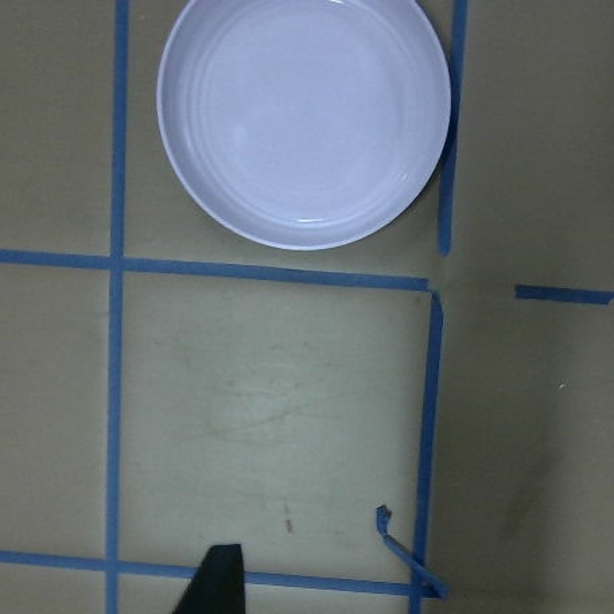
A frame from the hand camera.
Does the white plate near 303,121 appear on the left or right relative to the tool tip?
Looks like left.
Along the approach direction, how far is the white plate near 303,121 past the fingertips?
Looks like 12.0 inches.
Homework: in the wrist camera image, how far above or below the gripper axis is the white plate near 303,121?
Just 6.8 inches up.
